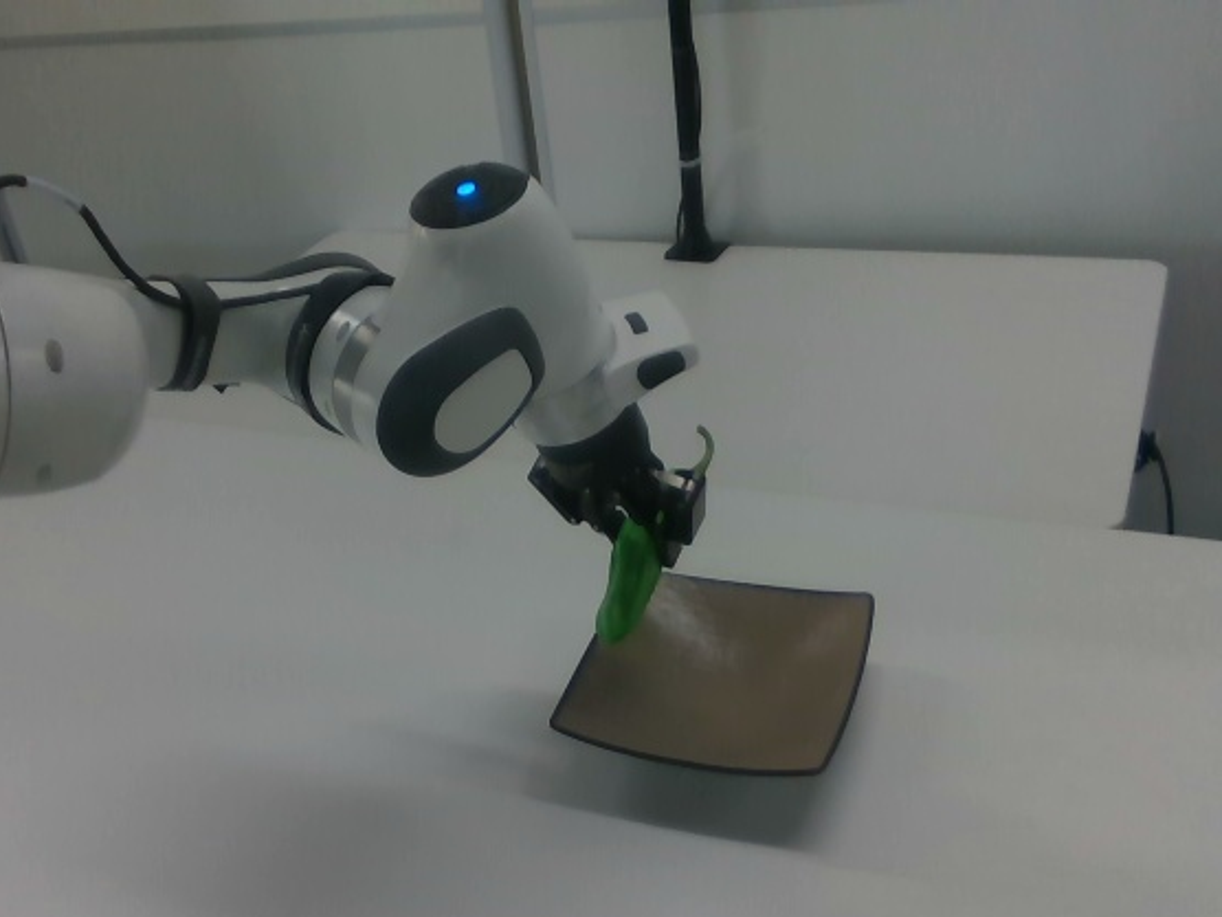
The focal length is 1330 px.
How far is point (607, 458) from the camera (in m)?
0.88
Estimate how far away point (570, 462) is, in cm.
88.3
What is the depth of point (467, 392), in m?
0.75
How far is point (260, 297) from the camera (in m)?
0.79
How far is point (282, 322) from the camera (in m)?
0.80
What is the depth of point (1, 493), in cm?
61.0
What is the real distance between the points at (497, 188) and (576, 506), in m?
0.31
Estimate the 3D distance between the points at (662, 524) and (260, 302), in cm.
33.4
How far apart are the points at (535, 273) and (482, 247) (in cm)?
3.8
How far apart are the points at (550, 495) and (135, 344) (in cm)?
41.7
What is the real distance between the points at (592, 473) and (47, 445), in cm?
39.1
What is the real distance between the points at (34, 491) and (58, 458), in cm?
2.7
